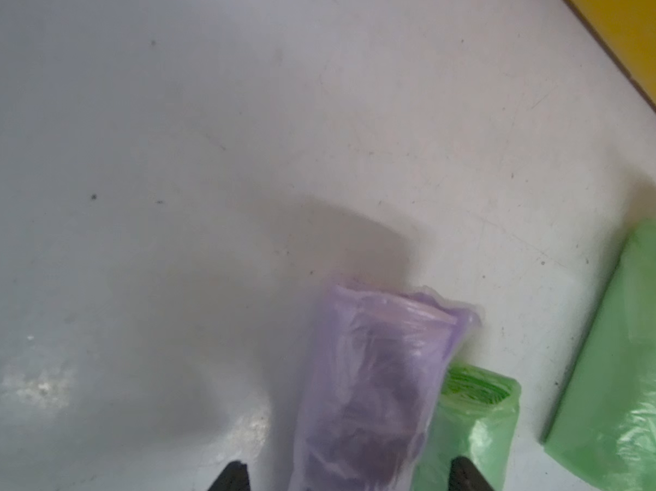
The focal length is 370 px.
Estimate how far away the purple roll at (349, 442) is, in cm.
10.4
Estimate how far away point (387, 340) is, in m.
0.096
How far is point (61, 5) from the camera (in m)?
0.079
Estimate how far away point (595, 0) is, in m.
0.121
